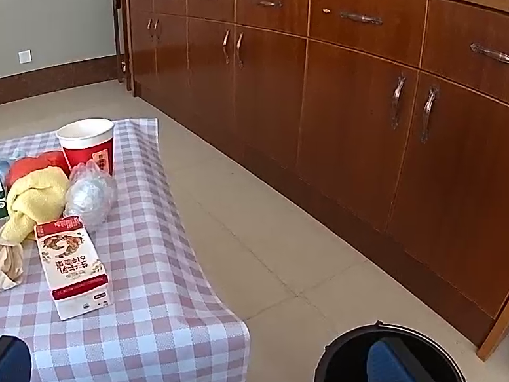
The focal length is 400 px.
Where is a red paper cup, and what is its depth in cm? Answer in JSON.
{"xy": [87, 138], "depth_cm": 46.4}
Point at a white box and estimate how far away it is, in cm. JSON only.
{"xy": [76, 274], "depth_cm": 32.3}
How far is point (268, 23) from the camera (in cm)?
114.0
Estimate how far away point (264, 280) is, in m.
1.031
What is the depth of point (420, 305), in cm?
91.8
